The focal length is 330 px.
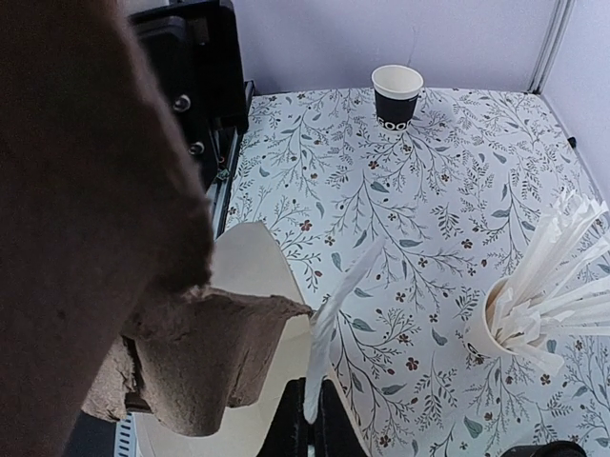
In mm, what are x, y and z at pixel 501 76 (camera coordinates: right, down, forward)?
(493, -378, 658)

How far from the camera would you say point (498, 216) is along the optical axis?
465 mm

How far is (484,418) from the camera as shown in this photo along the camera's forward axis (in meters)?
0.320

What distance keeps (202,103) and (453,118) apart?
60.3 cm

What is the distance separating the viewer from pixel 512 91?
0.691m

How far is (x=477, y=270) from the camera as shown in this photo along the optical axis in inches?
16.75

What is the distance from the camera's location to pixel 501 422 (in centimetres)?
31.2

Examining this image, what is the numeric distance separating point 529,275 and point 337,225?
0.965ft

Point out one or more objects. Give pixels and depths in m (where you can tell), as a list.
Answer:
- open black coffee cup (396,95): 0.490 m
- carrier (85,190)
- thin white strip (325,330)

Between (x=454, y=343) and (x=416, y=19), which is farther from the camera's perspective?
(x=416, y=19)

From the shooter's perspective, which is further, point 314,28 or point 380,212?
point 314,28

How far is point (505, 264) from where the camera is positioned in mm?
423

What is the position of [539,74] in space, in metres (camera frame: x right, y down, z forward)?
(0.584, -0.380, 0.606)

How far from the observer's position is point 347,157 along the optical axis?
562 millimetres

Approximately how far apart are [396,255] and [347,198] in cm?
12.4

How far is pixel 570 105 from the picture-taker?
1.740ft

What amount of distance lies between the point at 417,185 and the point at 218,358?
492 mm

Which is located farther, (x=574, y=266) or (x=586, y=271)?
(x=586, y=271)
